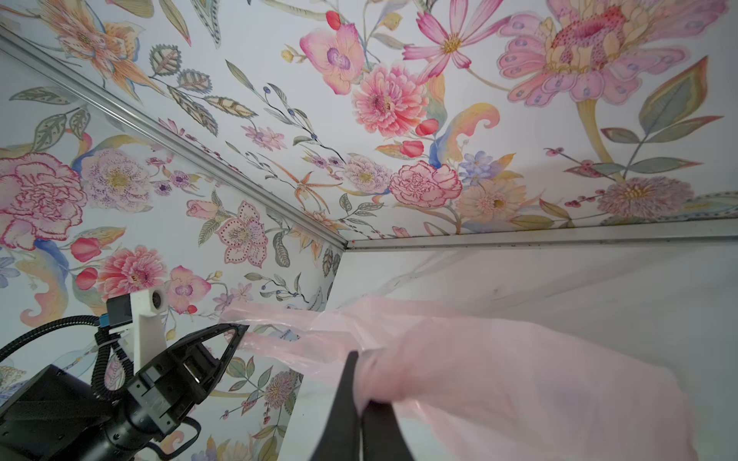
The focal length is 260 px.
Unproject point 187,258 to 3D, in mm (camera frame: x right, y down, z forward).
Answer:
(-424, 92, 639)

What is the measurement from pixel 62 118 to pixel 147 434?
601 mm

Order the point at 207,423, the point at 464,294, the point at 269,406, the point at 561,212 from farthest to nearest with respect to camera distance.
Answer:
the point at 269,406 → the point at 207,423 → the point at 464,294 → the point at 561,212

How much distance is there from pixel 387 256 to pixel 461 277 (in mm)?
231

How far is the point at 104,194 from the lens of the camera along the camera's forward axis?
1.804ft

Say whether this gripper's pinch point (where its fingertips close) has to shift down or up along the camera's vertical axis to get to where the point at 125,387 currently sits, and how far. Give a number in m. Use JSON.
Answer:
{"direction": "down", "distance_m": 0.117}

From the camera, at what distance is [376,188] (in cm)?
56.9

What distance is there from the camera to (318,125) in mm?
451

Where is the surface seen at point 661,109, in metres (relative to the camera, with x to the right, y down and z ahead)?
(0.316, -0.106, 0.269)

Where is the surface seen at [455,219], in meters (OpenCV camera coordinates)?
(0.211, 0.001, 0.567)

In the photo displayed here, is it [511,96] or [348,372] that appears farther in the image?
[511,96]

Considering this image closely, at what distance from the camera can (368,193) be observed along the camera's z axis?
1.970 ft

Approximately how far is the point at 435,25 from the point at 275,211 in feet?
2.129

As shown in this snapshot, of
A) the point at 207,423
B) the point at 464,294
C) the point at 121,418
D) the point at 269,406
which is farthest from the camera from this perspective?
the point at 269,406

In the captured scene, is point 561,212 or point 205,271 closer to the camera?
point 561,212

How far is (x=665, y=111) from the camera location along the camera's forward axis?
0.885 feet

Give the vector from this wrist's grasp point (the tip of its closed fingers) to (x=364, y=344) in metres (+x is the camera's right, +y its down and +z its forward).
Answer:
(0.006, 0.068, 0.164)

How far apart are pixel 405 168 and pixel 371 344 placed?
313 mm

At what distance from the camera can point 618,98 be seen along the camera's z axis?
10.73 inches

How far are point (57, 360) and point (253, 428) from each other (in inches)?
17.91

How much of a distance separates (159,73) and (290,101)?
0.808 feet

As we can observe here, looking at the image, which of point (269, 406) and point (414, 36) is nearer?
point (414, 36)

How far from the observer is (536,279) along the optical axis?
43.7cm

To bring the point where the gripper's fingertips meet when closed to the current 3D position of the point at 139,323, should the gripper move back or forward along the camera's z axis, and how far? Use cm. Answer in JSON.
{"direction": "forward", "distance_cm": 19.1}

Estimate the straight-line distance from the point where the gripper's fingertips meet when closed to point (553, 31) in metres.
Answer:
0.317

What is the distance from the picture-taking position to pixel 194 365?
29.5 centimetres

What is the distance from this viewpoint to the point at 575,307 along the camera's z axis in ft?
1.265
